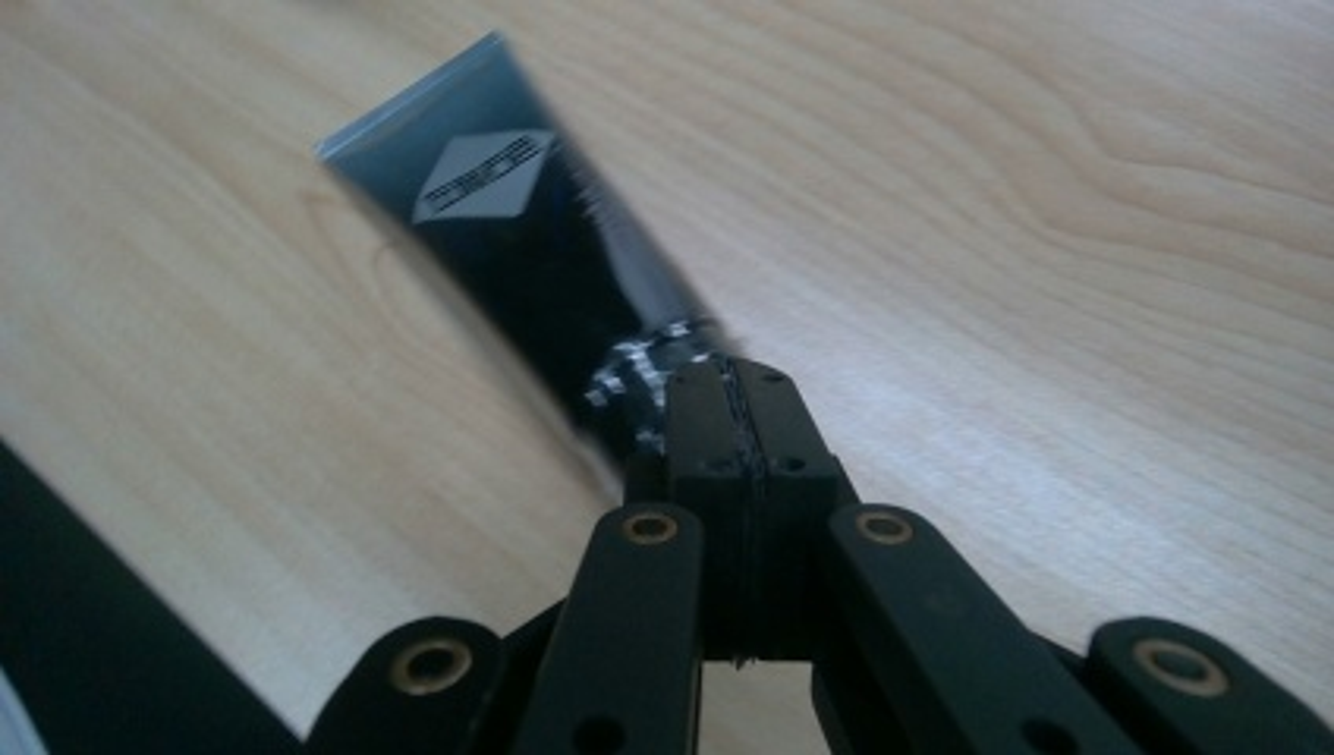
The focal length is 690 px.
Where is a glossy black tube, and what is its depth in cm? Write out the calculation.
Pixel: (460, 155)
Edge pixels: (479, 306), (605, 186)
Apparent size = sqrt((605 - 479)^2 + (306 - 186)^2) = 174 px
Physical size ≈ 4.1 cm
Depth = focal length * physical size / apparent size = 690 * 4.1 / 174 = 16.3 cm
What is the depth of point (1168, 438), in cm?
15.0
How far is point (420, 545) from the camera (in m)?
0.163
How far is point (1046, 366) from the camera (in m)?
0.157
